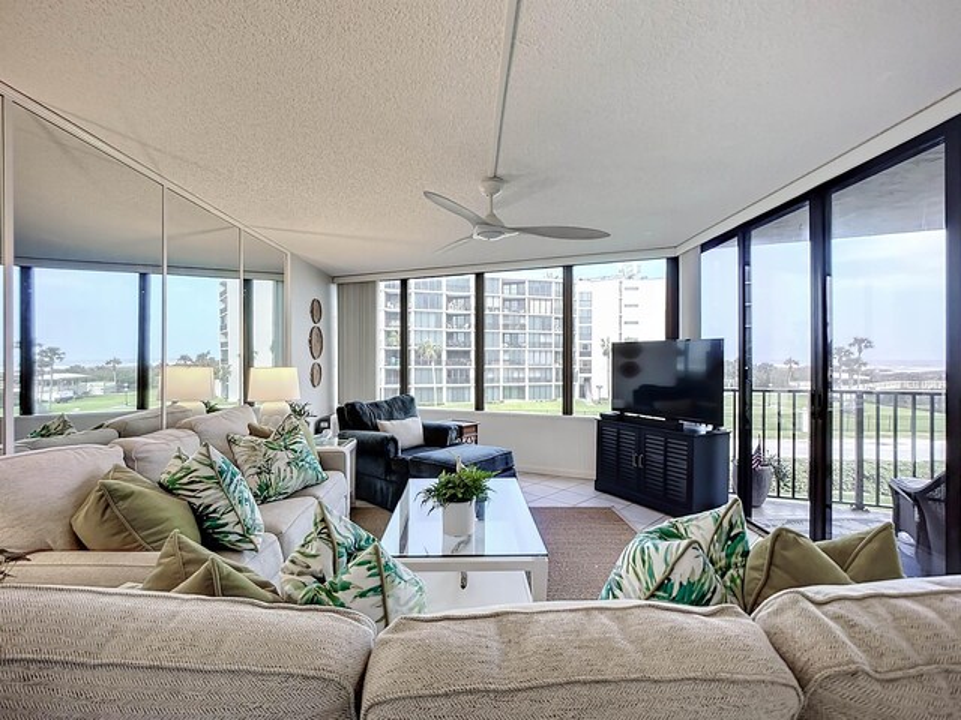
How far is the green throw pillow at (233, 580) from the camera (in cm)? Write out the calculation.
Opposite edges: (172, 589), (282, 601)
True span ≈ 19.4 cm
Apparent span = √((282 − 172)² + (601 − 589)²) = 111 px
Focal length ≈ 480 px
Distance from the camera = focal length × true span ÷ apparent span = 480 × 19.4 ÷ 111 = 83.9 cm
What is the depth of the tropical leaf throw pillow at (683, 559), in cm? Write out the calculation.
Opposite edges: (601, 590), (743, 589)
True span ≈ 29.4 cm
Apparent span = √((743 − 601)² + (590 − 589)²) = 142 px
Distance from the camera = focal length × true span ÷ apparent span = 480 × 29.4 ÷ 142 = 99.4 cm
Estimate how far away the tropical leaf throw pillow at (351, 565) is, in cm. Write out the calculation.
Opposite edges: (297, 546), (421, 613)
True span ≈ 27.6 cm
Apparent span = √((421 − 297)² + (613 − 546)²) = 141 px
Distance from the camera = focal length × true span ÷ apparent span = 480 × 27.6 ÷ 141 = 94.0 cm
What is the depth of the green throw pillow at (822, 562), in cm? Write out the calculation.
Opposite edges: (744, 576), (895, 541)
True span ≈ 30.7 cm
Apparent span = √((895 − 744)² + (576 − 541)²) = 155 px
Distance from the camera = focal length × true span ÷ apparent span = 480 × 30.7 ÷ 155 = 95.1 cm
